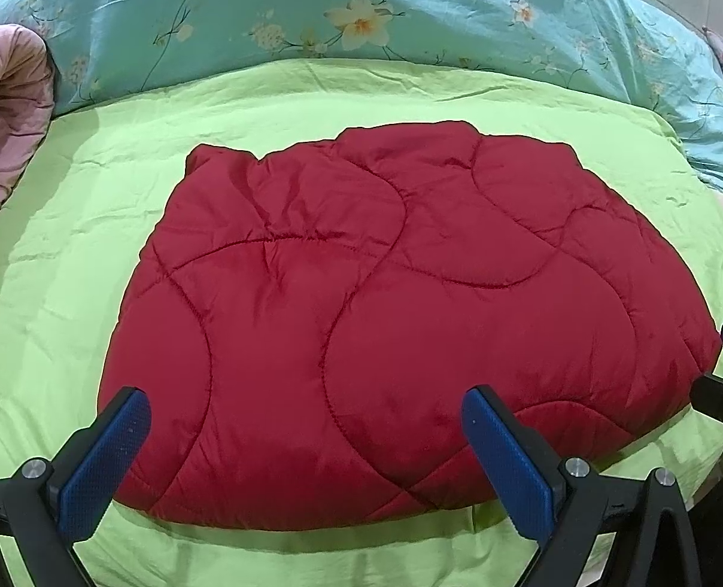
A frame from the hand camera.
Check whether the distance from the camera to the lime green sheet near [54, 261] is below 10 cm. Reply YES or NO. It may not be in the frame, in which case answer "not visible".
NO
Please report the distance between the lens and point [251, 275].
21.8 cm
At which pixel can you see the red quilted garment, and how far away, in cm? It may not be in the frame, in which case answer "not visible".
[396, 309], 20.1 cm
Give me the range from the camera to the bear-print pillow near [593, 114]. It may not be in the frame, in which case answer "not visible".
not visible
